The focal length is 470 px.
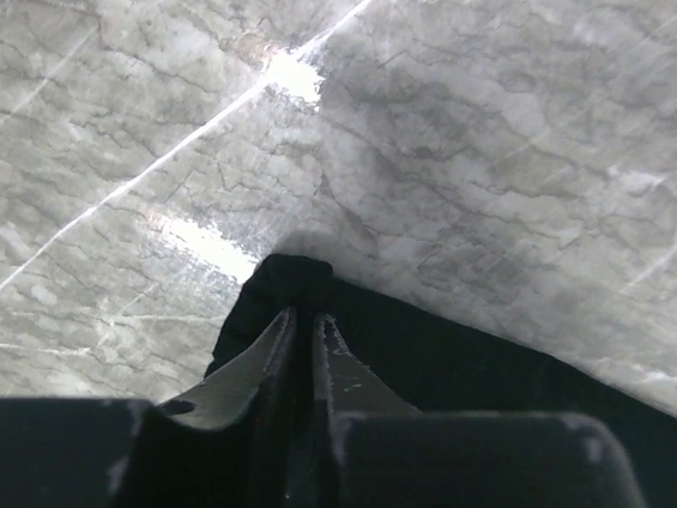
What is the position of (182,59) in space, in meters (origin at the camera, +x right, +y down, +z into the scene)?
(-0.048, -0.060, 0.145)

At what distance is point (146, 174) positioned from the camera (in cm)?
15.6

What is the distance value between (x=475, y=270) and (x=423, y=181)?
0.04 meters

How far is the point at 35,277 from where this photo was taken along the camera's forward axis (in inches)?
6.63

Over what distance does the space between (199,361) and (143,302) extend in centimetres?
3.0

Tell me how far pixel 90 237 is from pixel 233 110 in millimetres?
69

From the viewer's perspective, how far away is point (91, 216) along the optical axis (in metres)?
0.16

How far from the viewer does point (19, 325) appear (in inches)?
6.88

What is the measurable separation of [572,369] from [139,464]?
17.0cm

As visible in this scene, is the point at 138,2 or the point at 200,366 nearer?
the point at 138,2

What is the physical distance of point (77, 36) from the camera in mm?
144

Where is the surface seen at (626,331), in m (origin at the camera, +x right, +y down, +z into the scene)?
(0.101, 0.027, 0.165)

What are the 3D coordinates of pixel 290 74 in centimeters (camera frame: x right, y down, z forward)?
(-1.5, -5.5, 14.5)

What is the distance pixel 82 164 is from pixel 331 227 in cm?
8.7

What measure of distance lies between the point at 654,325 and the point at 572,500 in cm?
16.5

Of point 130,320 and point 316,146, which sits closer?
point 316,146

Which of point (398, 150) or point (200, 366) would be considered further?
point (200, 366)

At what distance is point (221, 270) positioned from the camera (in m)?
0.17

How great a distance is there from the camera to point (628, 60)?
0.14 metres

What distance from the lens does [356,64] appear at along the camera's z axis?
0.14m

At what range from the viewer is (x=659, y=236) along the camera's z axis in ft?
0.51
